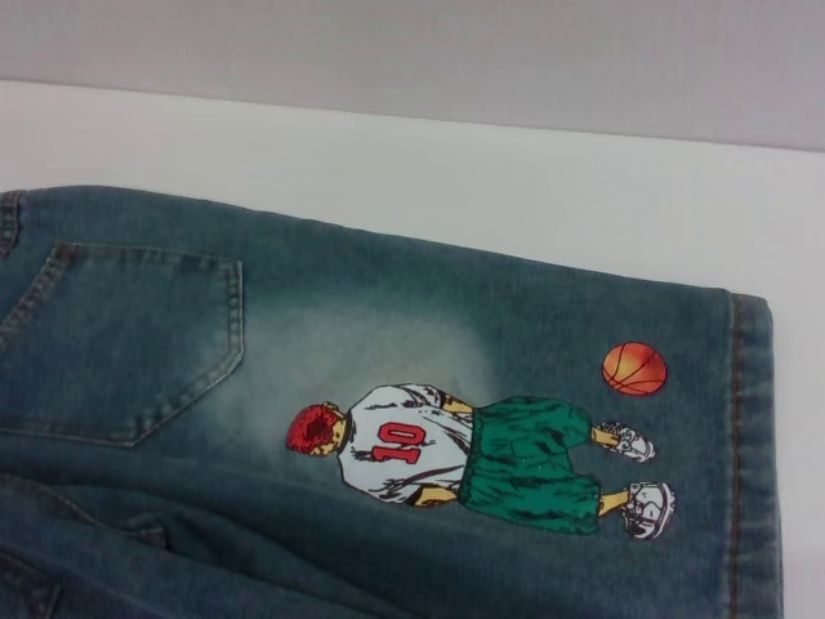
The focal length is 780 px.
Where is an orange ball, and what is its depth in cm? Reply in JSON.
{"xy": [634, 368], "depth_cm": 34.9}
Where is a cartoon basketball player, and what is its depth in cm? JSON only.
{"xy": [477, 457], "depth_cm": 33.4}
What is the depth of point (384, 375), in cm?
36.5
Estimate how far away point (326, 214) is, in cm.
44.3
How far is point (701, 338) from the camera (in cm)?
35.2
